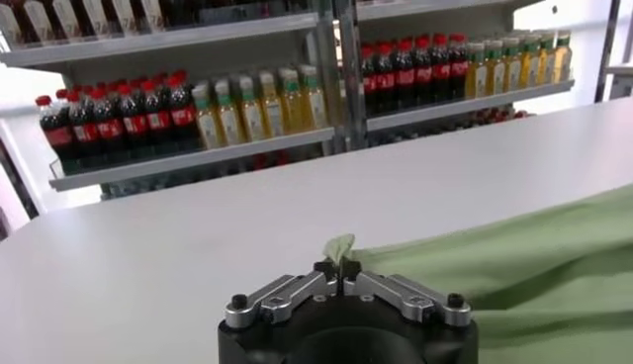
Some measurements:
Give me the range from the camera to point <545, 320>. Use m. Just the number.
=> 0.226
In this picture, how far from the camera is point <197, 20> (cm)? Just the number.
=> 97.1
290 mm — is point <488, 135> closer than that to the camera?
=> no
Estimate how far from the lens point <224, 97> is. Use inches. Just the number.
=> 40.4
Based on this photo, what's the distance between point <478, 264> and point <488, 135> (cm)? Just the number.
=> 41.1
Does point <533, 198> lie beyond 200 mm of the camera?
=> yes
